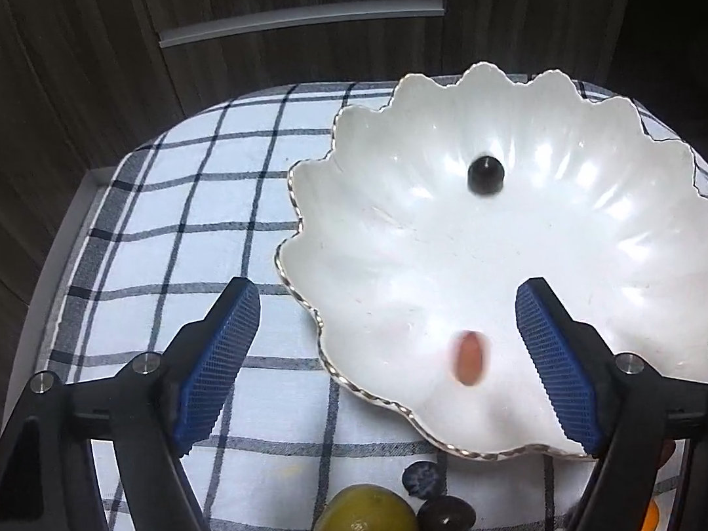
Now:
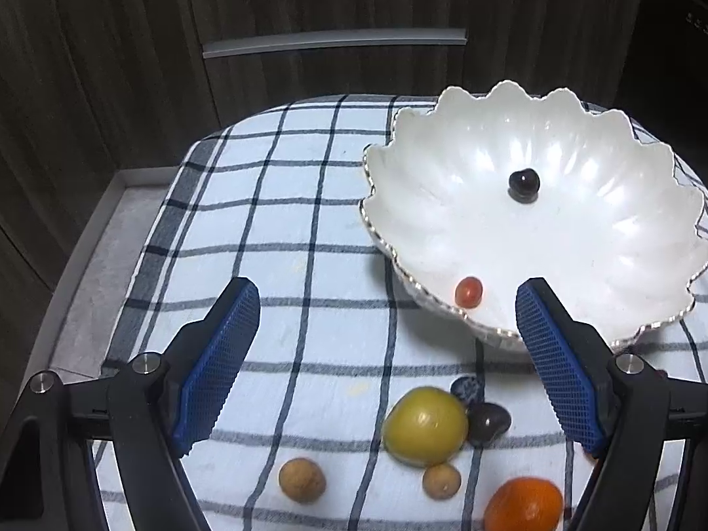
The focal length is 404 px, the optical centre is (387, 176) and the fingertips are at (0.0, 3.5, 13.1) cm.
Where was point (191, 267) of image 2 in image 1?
[112, 313]
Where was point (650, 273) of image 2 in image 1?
[666, 311]
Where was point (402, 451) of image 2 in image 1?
out of view
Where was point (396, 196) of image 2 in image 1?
[337, 223]
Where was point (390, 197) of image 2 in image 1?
[328, 225]
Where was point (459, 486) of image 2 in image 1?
out of view
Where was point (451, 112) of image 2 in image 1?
[411, 105]
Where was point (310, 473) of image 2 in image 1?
out of view
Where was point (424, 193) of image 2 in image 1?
[377, 214]
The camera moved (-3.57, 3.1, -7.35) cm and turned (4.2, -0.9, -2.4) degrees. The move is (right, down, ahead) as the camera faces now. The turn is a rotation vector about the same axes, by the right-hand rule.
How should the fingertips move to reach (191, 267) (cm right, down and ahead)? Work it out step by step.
Match in image 1: (112, 313)
Lens distortion: too large to triangulate
Depth by eye ≈ 29.7 cm
Right of the camera ≈ -16.1 cm
Down from the camera ≈ 7.4 cm
Offset = (right, down, depth) − fingertips = (-16.1, 7.4, 29.7) − (0.0, 3.5, 13.1) = (-16.1, 3.9, 16.6) cm
Between the fingers? no
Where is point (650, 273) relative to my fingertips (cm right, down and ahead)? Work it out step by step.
Match in image 1: (666, 311)
Lens distortion: too large to triangulate
Depth by eye ≈ 26.3 cm
Right of the camera ≈ 20.7 cm
Down from the camera ≈ 7.6 cm
Offset = (right, down, depth) − fingertips = (20.7, 7.6, 26.3) − (0.0, 3.5, 13.1) = (20.7, 4.1, 13.2) cm
Between the fingers? no
